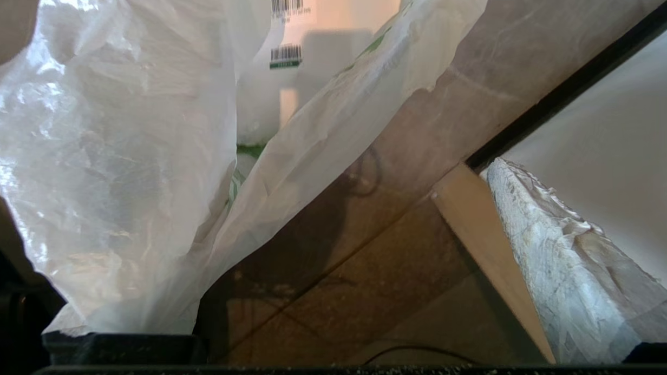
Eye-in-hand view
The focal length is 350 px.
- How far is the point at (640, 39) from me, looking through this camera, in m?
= 0.557
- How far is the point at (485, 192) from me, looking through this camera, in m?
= 0.567
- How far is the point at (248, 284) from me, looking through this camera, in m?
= 0.707
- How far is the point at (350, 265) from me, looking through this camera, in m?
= 0.722
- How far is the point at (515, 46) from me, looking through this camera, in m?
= 0.561
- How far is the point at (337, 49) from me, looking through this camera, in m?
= 0.502
